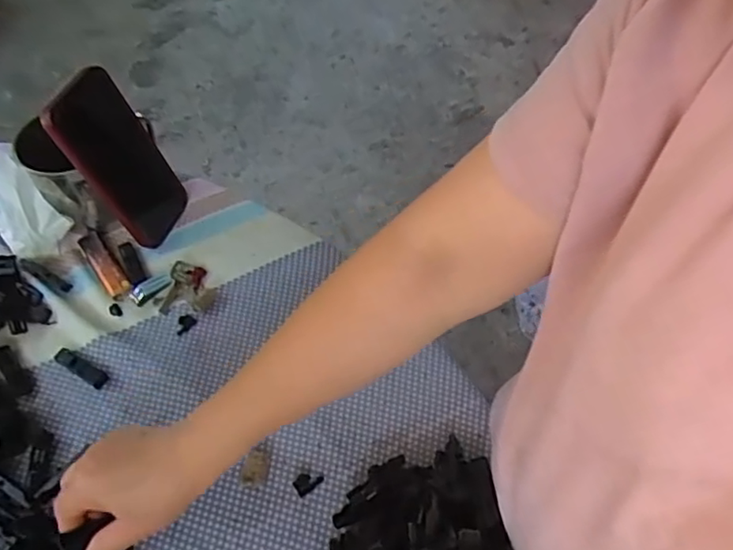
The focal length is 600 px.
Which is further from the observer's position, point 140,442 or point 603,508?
point 140,442

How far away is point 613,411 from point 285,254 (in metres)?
0.41

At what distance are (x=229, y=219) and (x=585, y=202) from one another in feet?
1.39

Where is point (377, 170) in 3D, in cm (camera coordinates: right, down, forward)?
(3.4, -31.3, 180.8)

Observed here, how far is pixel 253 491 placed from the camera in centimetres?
46.0

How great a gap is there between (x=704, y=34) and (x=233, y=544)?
424 mm

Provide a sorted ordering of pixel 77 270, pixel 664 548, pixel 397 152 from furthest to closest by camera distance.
1. pixel 397 152
2. pixel 77 270
3. pixel 664 548

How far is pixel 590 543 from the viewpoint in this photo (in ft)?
0.89

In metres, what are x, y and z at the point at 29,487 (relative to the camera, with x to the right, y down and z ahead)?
(-0.252, 0.159, 0.452)

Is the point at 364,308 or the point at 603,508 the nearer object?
the point at 603,508

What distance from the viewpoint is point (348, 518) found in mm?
446

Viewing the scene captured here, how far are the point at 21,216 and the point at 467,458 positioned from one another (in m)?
0.45

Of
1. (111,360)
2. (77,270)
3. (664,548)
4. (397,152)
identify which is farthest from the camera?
(397,152)

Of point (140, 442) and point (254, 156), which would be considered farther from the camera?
point (254, 156)

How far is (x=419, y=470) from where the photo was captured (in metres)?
0.47

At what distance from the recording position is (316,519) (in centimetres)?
45.3

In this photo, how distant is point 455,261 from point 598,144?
115 mm

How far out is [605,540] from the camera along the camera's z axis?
0.840 feet

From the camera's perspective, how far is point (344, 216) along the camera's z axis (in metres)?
1.73

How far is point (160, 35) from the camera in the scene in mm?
2334

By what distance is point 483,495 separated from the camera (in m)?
0.44

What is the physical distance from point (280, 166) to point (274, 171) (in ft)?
0.19

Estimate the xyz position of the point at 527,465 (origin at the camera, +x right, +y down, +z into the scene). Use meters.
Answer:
(0.089, 0.105, 0.335)
